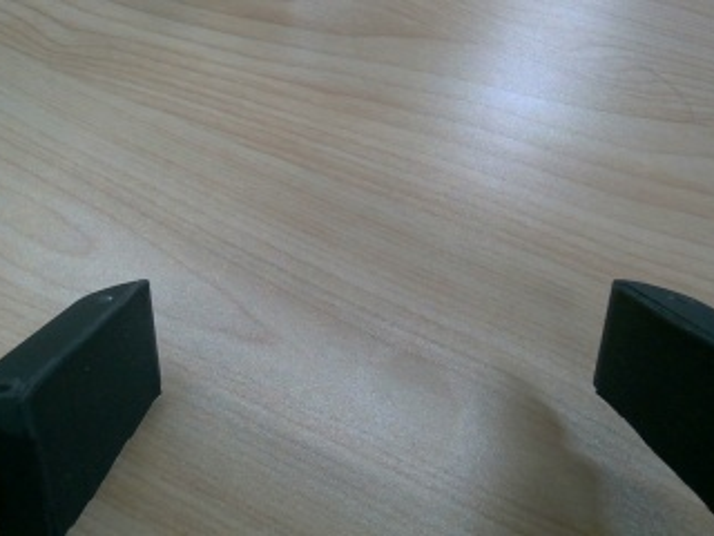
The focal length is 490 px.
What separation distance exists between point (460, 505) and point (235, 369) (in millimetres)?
53

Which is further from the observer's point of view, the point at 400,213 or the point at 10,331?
the point at 400,213

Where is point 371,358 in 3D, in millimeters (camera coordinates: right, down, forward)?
(3, 20, 108)

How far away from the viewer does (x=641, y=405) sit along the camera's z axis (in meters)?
0.082

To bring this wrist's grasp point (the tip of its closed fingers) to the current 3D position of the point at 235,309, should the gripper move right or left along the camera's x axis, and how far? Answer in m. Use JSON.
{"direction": "left", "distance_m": 0.032}

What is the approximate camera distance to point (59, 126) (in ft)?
0.432

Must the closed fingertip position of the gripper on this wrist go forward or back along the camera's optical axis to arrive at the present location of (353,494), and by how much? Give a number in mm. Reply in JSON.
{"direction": "back", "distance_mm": 20}

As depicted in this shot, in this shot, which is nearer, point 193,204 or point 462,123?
point 193,204

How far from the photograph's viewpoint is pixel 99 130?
133 mm

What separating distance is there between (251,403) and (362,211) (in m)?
0.058

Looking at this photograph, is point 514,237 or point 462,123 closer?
point 514,237

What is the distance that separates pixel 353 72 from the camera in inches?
6.29

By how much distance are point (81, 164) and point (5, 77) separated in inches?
1.76

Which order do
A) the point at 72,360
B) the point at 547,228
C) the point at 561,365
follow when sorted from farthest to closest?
1. the point at 547,228
2. the point at 561,365
3. the point at 72,360

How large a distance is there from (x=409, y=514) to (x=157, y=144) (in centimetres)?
11.2

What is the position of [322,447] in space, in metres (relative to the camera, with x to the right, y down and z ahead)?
(-0.007, 0.036, 0.097)

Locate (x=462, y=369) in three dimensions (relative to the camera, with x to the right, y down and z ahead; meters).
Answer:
(0.024, 0.023, 0.110)

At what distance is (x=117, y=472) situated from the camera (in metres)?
0.089

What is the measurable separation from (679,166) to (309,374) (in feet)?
0.440

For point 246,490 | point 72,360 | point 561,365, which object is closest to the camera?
point 72,360

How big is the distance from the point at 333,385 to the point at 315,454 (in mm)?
15

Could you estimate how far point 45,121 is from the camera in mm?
132

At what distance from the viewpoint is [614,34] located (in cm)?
19.2

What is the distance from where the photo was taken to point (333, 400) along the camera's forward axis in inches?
4.01

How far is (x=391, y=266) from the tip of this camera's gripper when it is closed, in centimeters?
1.2

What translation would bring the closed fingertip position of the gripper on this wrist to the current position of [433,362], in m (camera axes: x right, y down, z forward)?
(0.013, 0.015, -0.003)

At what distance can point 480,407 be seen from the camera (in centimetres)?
10.5
